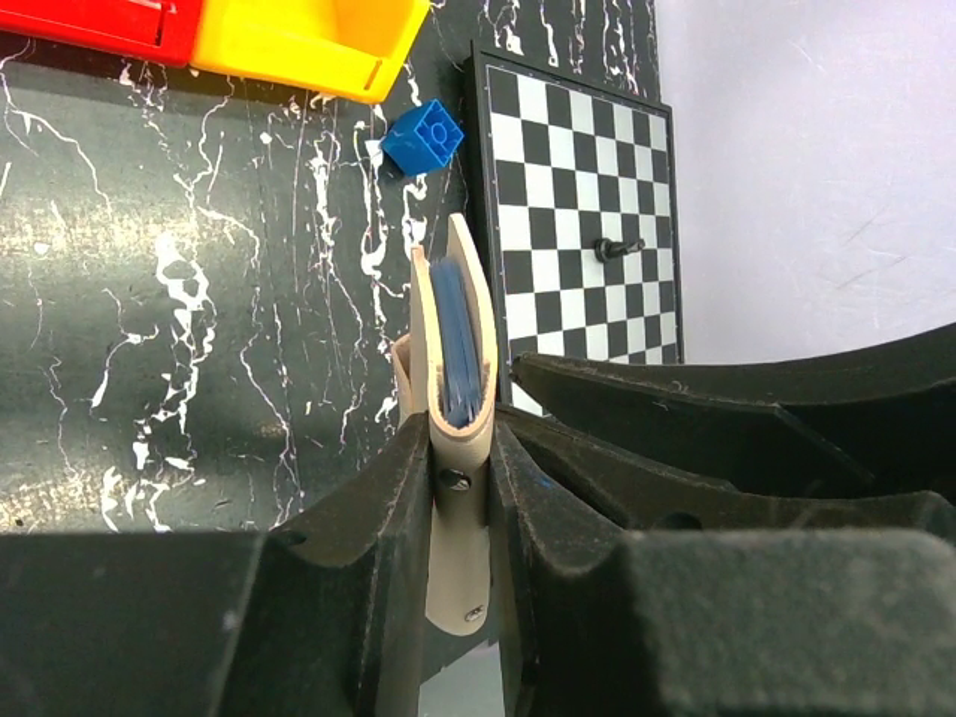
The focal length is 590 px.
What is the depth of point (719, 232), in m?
0.684
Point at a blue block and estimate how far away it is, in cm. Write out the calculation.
Pixel: (423, 141)
Edge pixels: (398, 164), (450, 116)
Size in pixels = sqrt((450 - 398)**2 + (164 - 116)**2) = 71 px
Real size ~ 4.7 cm
Depth = focal length * real size / size in pixels = 590 * 4.7 / 71 = 39.1 cm
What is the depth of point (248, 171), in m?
0.342
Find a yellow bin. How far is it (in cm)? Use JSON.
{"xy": [274, 36], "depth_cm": 30.1}
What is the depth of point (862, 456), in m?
0.113
